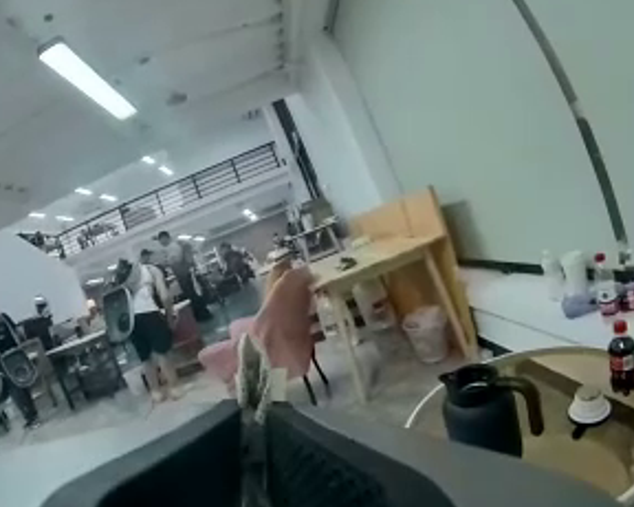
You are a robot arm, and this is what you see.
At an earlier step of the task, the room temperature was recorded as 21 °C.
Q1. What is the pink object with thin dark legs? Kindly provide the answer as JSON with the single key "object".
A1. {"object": "chair"}

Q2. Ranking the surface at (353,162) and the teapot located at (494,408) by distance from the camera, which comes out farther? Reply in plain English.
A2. The surface at (353,162) is the farther one.

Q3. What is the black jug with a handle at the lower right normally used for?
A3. It is normally used for holding and pouring drinks.

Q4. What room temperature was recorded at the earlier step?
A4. The recorded room temperature was 21 °C.

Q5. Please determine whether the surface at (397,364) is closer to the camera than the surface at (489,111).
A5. no

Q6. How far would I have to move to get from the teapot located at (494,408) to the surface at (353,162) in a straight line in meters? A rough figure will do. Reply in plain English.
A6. It comes to 2.7 metres.

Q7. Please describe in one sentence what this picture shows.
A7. The picture shows a tilted view of a large, bright indoor workspace with desks, chairs and several people in the background, and a round tray or table holding various items in the foreground.

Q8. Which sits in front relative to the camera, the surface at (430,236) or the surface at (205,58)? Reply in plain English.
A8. It looks like the surface at (430,236) is nearer.

